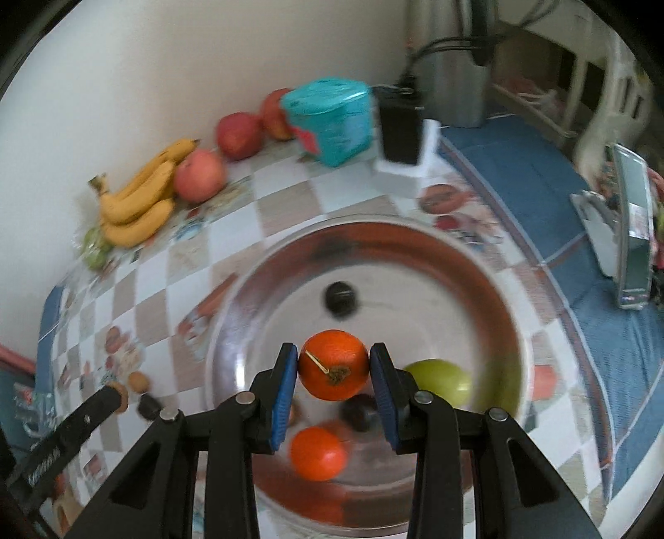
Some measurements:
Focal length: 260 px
point <139, 157> camera range - 31.4 centimeters
point <369, 248> distance to camera - 20.3 centimeters
point <176, 224> depth beyond point <491, 418> - 23.7 centimeters
point <231, 168>/point <489, 271> farther from lens - point <231, 168>
point <364, 453> depth (from camera) - 15.3 centimeters
